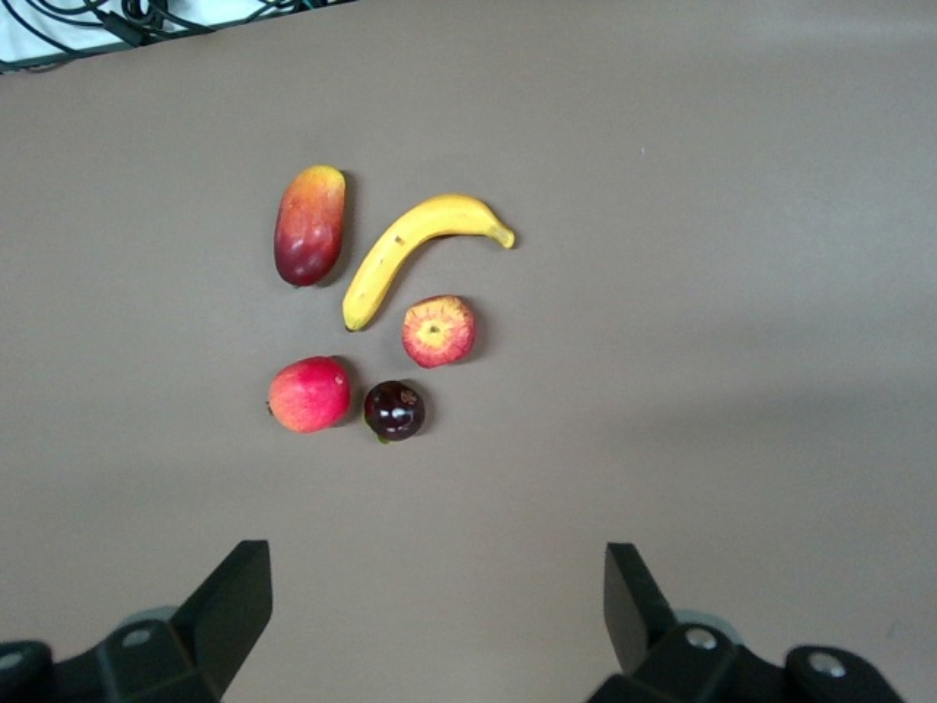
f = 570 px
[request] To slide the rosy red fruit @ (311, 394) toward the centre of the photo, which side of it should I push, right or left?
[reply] left
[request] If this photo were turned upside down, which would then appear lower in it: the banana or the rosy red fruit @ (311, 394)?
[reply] the banana
